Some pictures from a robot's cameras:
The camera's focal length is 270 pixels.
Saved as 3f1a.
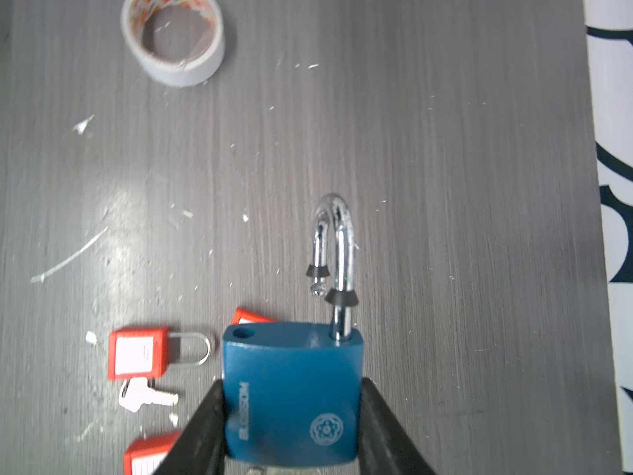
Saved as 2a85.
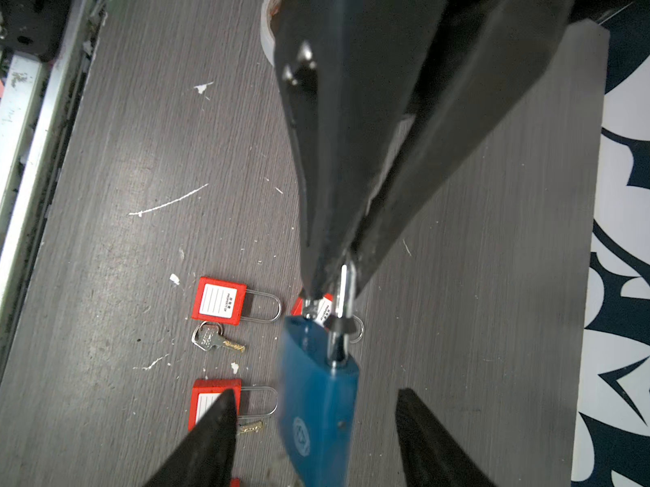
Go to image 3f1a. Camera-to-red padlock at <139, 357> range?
22.1 cm

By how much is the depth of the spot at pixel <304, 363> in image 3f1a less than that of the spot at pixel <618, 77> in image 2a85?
40.0 cm

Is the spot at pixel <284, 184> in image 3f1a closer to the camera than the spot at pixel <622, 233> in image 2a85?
yes

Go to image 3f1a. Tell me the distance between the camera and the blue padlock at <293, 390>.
7.8 cm

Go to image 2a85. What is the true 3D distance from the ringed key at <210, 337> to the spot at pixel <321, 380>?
23.9 cm

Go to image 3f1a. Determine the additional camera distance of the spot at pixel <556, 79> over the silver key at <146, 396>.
14.0 cm

